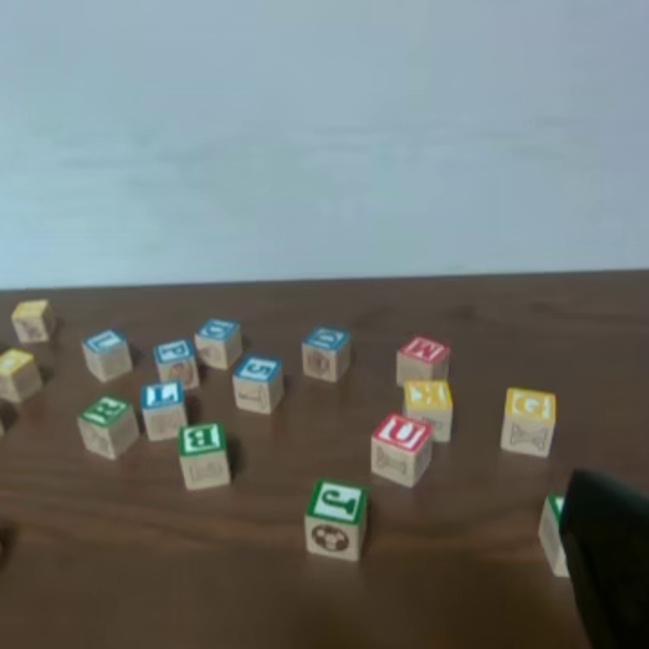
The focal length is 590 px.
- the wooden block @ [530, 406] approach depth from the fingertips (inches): 10.1
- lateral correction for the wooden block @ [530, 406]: right
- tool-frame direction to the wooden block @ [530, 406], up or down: down
